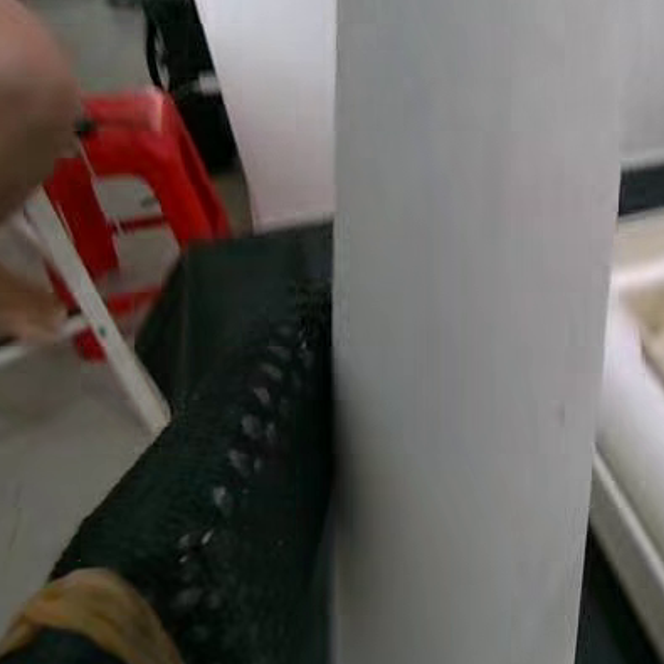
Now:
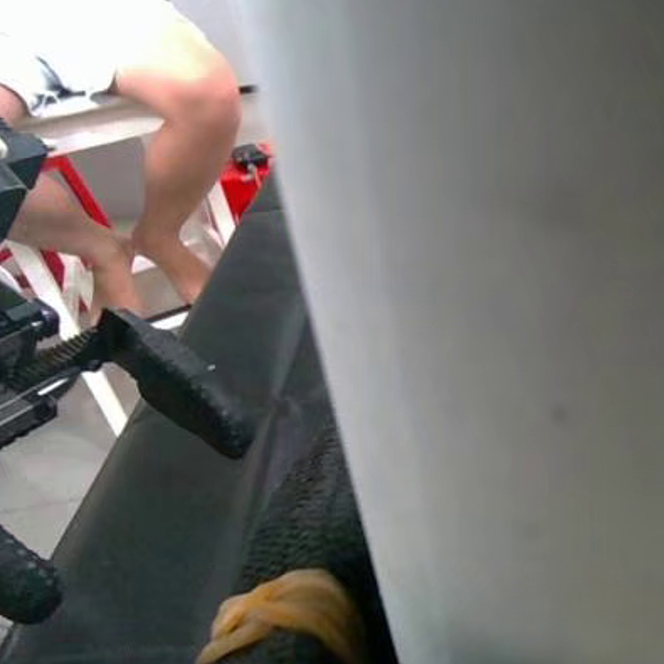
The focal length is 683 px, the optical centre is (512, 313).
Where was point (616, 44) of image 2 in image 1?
out of view
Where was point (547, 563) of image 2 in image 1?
out of view
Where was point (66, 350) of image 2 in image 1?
out of view
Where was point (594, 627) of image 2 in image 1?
out of view
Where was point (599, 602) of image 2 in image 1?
out of view
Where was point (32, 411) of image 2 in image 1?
out of view
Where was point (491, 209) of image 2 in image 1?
out of view
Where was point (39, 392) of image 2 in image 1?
out of view
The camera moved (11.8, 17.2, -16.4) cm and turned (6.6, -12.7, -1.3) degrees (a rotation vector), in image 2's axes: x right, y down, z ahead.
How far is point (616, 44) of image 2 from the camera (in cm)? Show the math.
Match in image 1: out of view, so can't triangulate
Estimated depth ≈ 3.6 cm
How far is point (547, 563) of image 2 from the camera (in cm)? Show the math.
Match in image 1: out of view, so can't triangulate
Estimated depth ≈ 5.5 cm
